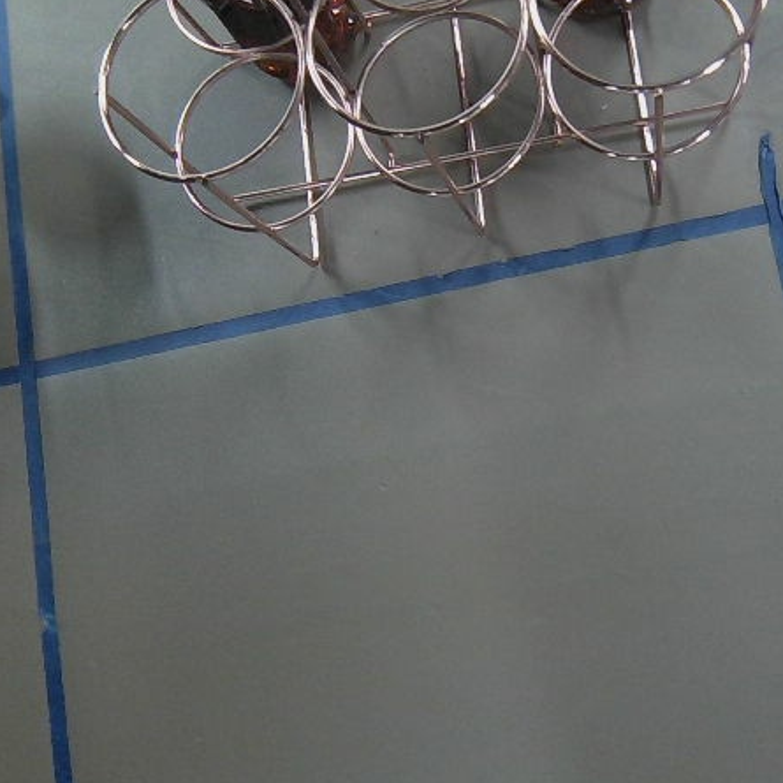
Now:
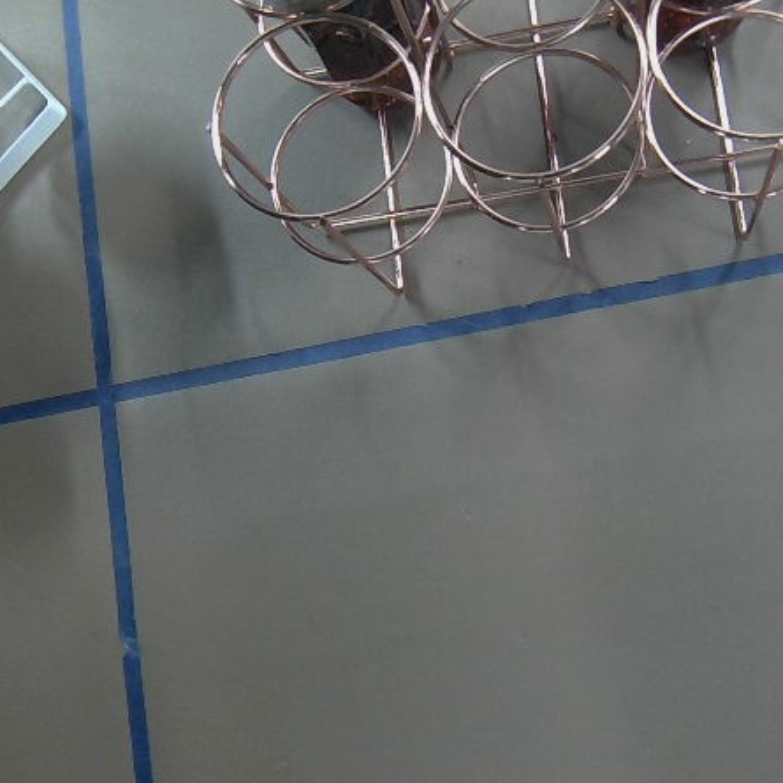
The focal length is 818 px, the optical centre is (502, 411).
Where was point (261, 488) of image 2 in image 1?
[178, 462]
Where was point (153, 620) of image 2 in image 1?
[72, 596]
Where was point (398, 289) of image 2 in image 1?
[314, 261]
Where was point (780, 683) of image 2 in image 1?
[693, 654]
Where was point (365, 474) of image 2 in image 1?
[280, 447]
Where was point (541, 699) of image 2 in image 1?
[453, 672]
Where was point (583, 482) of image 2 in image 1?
[497, 453]
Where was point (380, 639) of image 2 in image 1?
[295, 613]
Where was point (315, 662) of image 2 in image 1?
[230, 637]
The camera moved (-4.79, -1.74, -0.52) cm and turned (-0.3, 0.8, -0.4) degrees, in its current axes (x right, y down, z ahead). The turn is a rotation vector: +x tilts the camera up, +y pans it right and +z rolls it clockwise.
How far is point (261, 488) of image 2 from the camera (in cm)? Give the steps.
Same point in image 1: (178, 462)
Lens distortion: small
Without the rotation = (178, 462) rotated by (0.3, -0.8, 0.4) degrees = (164, 456)
Disparity in x = 164 - 261 = -97 px
Pixels from centre = 164 - 502 = -338 px
Depth = (focal length · move right - pixels from centre · move ahead) / disparity = (818 · (-4.79) - (-338) · (-0.52)) / (-97) = (-3918.22 - 175.76) / (-97) = -4093.98 / (-97) = 42.2 cm
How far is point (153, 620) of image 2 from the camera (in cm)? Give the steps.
Same point in image 1: (72, 596)
Lens distortion: small
Without the rotation = (72, 596) rotated by (0.3, -0.8, 0.4) degrees = (57, 590)
Disparity in x = 57 - 153 = -96 px
Pixels from centre = 57 - 502 = -445 px
Depth = (focal length · move right - pixels from centre · move ahead) / disparity = (818 · (-4.79) - (-445) · (-0.52)) / (-96) = (-3918.22 - 231.4) / (-96) = -4149.62 / (-96) = 43.2 cm
